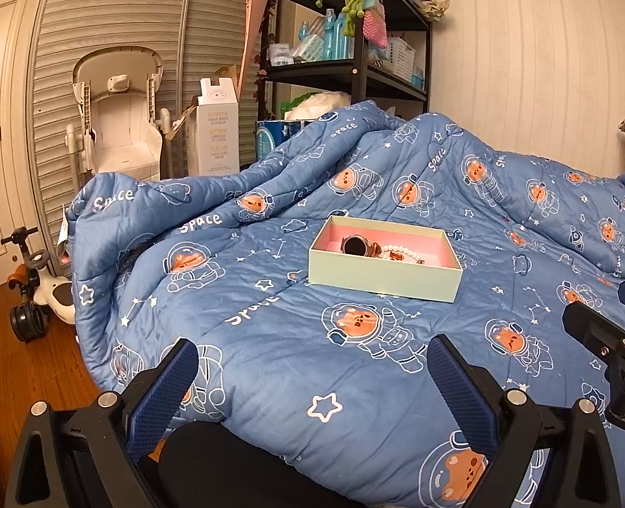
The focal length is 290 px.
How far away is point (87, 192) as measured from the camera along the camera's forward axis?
0.352 meters

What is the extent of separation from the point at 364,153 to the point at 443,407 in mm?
556

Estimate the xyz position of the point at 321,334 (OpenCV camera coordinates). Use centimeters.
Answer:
(0.9, 8.1, 28.2)

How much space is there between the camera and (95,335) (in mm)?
300

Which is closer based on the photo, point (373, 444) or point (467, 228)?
point (373, 444)

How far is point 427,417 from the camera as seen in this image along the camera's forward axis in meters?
0.189

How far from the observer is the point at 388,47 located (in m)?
1.001

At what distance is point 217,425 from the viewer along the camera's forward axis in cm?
23.0

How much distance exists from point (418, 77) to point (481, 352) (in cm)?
149.3

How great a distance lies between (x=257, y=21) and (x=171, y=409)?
1180 millimetres

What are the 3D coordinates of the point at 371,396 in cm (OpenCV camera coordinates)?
(4.8, 11.5, 20.9)

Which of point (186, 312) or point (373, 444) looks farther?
point (186, 312)

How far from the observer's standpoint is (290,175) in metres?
0.565

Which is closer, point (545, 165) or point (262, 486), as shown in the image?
point (262, 486)

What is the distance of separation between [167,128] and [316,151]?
101.7 cm

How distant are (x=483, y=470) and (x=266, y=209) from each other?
0.515m

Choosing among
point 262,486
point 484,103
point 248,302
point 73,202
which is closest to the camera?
point 262,486

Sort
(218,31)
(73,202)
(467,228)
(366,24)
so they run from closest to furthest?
(73,202), (467,228), (366,24), (218,31)

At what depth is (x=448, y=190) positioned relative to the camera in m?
0.604

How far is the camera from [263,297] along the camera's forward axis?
1.095ft

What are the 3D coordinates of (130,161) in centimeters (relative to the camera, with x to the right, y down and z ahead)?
(-82.2, -42.0, 106.5)

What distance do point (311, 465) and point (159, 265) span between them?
12.04 inches

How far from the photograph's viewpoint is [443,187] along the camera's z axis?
23.63 inches
